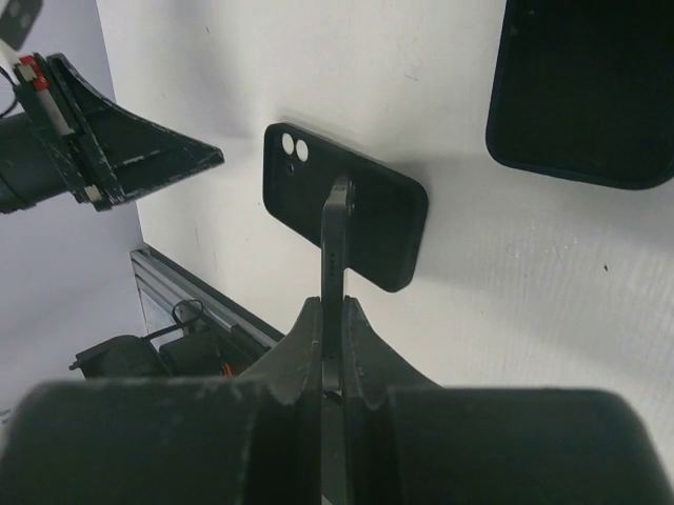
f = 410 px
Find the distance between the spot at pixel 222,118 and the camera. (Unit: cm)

37.6

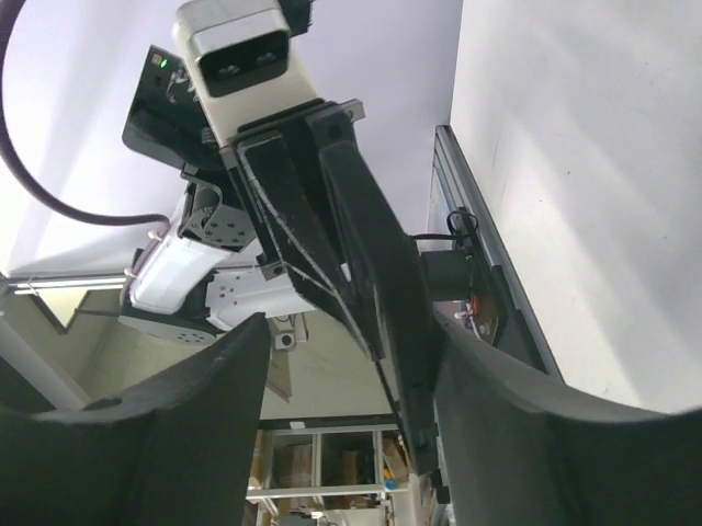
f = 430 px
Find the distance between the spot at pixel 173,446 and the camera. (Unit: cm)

6.8

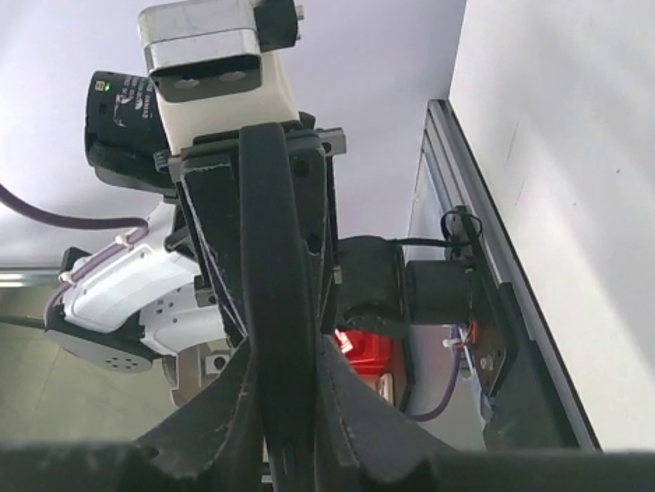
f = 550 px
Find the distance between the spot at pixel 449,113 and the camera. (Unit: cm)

70.6

